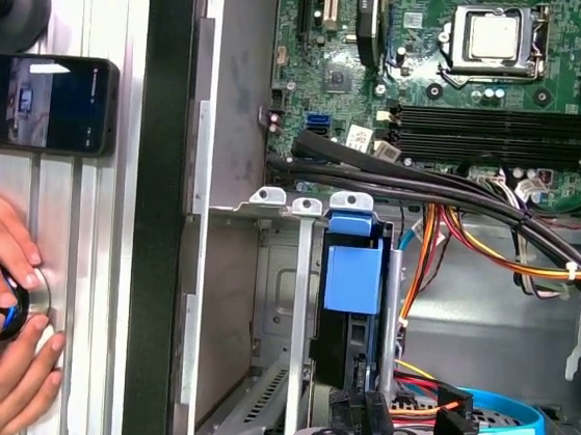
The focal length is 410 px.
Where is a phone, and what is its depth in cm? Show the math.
Position in the image: (57, 104)
Endpoints: (54, 153), (60, 56)
Apparent span = √((60 - 54)² + (153 - 56)²) = 97 px
Actual span ≈ 8.0 cm
Depth = focal length × actual span / apparent span = 410 × 8.0 / 97 = 33.8 cm
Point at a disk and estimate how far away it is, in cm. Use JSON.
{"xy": [345, 335], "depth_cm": 17.0}
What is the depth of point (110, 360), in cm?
35.3
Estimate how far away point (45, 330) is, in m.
0.356
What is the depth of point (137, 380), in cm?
15.9
